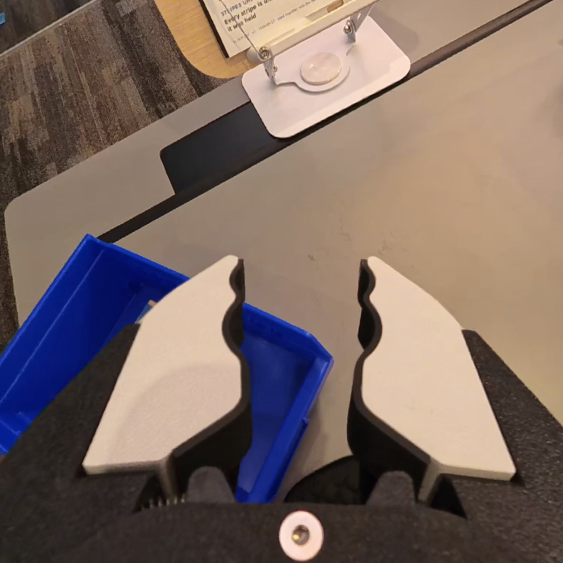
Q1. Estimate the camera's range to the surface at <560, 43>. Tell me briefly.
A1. The surface at <560, 43> sits 17.9 inches from the camera.

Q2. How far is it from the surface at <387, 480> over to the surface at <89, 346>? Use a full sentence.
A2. As the crow flies, the surface at <387, 480> to the surface at <89, 346> is 18.6 inches.

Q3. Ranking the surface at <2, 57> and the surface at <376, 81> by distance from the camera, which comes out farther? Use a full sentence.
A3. Checking the surface at <2, 57> against the surface at <376, 81>, the farther from the camera turns out to be the surface at <2, 57>.

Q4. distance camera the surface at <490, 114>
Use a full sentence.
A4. The camera is separated from the surface at <490, 114> by 17.6 inches.

